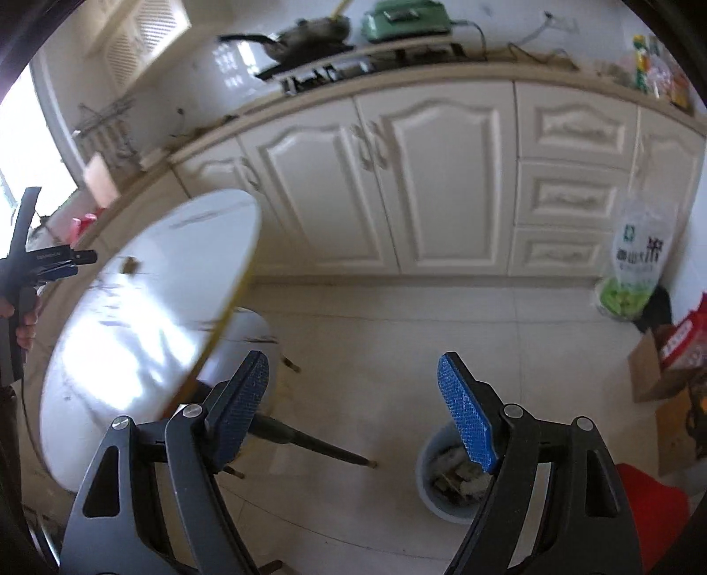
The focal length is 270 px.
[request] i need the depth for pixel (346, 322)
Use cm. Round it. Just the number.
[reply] 105
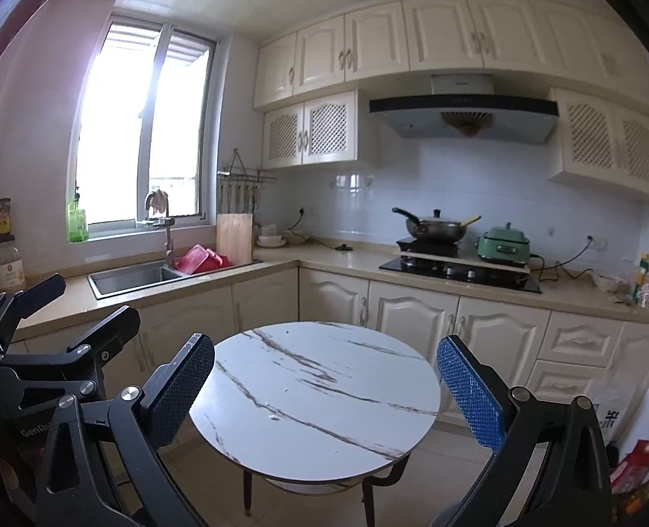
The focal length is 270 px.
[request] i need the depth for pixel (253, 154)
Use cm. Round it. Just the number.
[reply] 169
